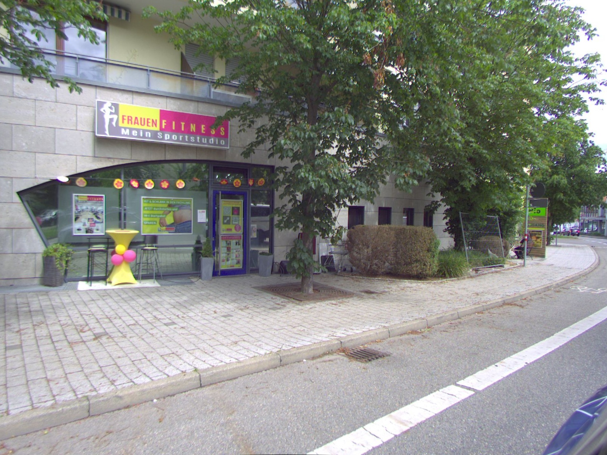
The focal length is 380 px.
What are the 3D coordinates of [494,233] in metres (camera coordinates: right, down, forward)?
(8.94, 0.26, 16.55)

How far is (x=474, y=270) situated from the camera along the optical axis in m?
11.9

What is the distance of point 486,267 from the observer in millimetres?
12806

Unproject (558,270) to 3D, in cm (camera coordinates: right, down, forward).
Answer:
(940, 145, 1329)

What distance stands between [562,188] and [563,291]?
25.2 metres

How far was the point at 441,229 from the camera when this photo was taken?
52.7ft

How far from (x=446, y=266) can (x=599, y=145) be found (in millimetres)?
26601

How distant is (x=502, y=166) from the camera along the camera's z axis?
483 inches

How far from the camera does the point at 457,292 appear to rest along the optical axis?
8.78 meters

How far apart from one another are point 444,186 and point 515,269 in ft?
12.0

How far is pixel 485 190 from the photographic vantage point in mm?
12795

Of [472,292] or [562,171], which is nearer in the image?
[472,292]

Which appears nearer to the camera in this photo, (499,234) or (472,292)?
(472,292)

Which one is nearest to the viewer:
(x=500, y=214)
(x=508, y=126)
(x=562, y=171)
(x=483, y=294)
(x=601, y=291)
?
(x=483, y=294)

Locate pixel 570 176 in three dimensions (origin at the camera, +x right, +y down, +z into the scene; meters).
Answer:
(21.77, -3.85, 29.42)

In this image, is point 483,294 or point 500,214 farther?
point 500,214

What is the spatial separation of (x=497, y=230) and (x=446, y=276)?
7.45 m

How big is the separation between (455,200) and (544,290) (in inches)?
145

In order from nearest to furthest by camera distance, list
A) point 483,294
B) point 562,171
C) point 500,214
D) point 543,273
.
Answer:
1. point 483,294
2. point 543,273
3. point 500,214
4. point 562,171

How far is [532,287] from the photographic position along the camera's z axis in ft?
30.5

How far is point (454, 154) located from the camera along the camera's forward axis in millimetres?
10909

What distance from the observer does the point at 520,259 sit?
17.2 meters

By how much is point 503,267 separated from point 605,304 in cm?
588
